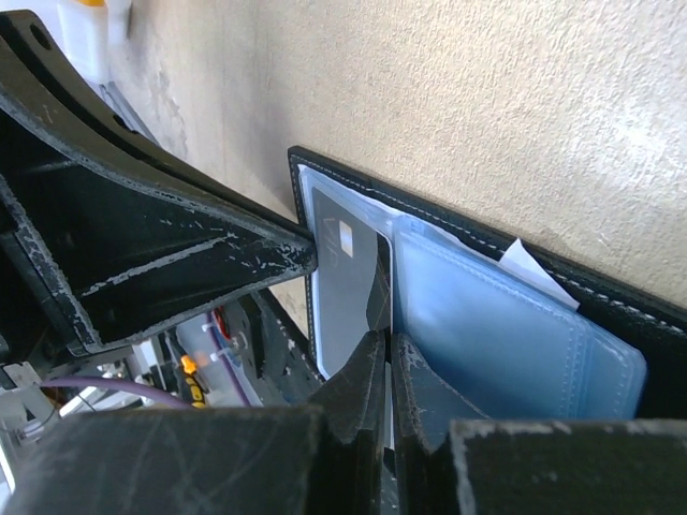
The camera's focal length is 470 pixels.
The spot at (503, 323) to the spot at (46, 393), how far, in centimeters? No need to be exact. about 123 cm
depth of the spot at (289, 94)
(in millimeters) about 175 mm
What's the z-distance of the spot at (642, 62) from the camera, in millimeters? about 66 mm
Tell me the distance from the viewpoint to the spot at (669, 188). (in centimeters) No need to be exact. about 7 cm
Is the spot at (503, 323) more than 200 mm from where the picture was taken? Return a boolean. false
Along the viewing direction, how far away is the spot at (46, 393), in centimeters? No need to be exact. about 109 cm
